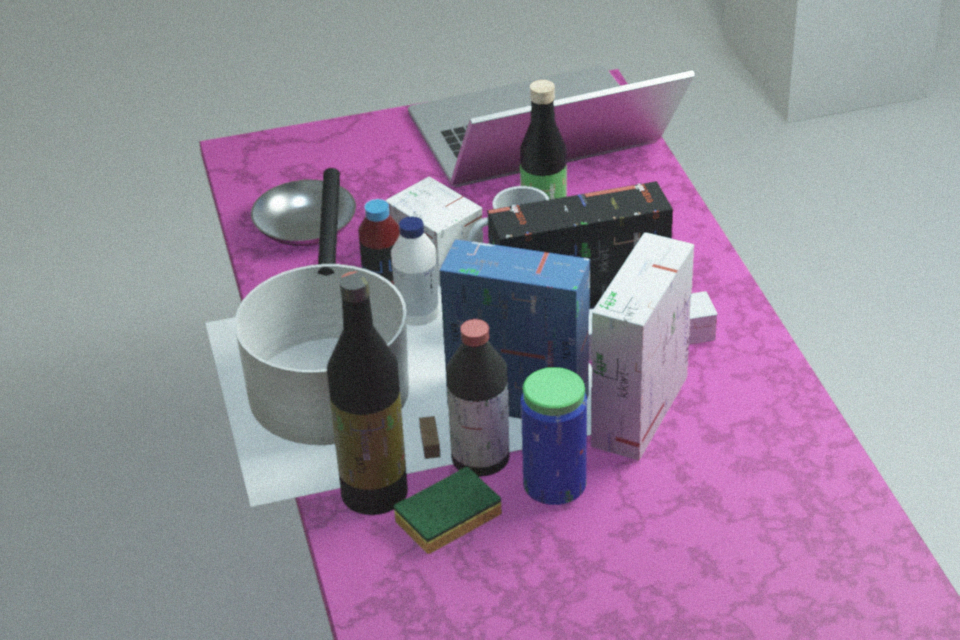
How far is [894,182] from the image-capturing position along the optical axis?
3713 millimetres

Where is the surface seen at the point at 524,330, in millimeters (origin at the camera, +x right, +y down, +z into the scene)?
(50, 12, 2035)

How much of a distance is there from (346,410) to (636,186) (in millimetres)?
515

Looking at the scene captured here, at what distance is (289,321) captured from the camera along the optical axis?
2211mm

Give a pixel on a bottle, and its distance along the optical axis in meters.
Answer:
(366,408), 1.907 meters

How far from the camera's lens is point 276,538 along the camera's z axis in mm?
2979

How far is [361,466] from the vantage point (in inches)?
77.20

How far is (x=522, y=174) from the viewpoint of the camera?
7.646 ft

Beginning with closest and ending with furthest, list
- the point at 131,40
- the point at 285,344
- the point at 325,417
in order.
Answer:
the point at 325,417 < the point at 285,344 < the point at 131,40

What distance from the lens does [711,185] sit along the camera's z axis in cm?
372.7

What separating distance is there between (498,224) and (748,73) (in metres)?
2.042

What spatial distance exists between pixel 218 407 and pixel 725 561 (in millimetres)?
1498

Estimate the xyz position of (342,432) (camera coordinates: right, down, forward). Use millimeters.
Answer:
(-148, 121, 1941)

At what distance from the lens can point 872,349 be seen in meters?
3.303

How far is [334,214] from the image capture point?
88.10 inches

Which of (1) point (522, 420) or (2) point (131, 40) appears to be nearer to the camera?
(1) point (522, 420)

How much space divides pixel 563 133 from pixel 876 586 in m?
0.815

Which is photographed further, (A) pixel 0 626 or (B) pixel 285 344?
(A) pixel 0 626
